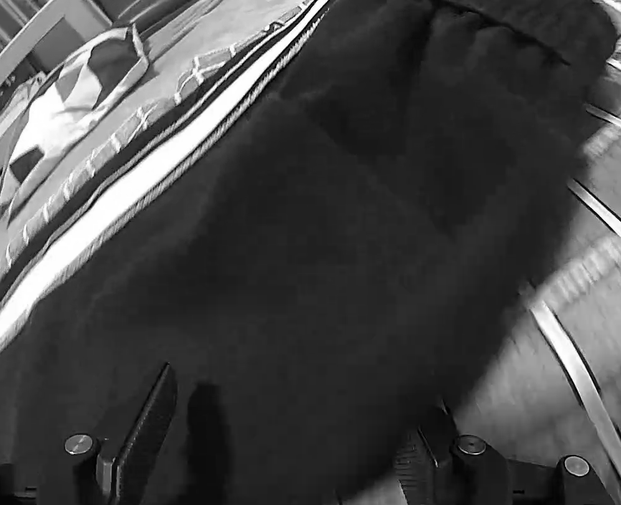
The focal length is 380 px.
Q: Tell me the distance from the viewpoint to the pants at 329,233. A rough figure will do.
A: 5 inches
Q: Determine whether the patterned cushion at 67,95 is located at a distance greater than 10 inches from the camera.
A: Yes
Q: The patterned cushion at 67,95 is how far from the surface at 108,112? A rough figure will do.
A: 3 inches
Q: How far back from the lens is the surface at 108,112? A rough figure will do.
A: 19 inches
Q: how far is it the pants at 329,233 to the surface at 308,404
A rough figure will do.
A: 2 inches
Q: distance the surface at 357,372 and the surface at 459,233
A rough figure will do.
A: 2 inches
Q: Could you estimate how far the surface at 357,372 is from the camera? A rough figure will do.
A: 4 inches
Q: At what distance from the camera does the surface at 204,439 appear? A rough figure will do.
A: 4 inches
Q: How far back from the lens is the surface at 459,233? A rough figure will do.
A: 4 inches
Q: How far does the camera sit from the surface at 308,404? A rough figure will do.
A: 4 inches
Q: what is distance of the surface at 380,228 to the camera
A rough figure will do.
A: 5 inches
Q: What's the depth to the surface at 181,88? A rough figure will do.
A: 13 inches
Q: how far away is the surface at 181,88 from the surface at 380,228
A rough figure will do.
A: 12 inches
